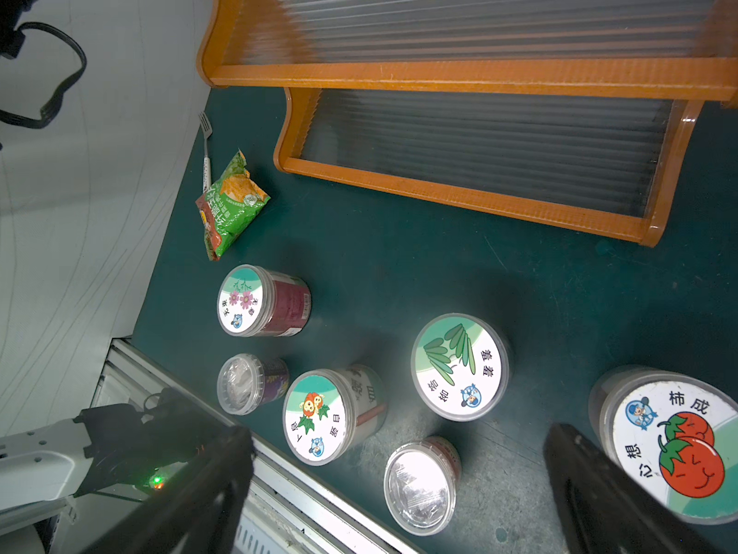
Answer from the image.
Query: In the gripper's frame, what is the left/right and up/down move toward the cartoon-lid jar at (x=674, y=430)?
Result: right by 18.4 centimeters, then down by 9.3 centimeters
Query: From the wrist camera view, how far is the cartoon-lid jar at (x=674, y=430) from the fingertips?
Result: 22.1 centimeters
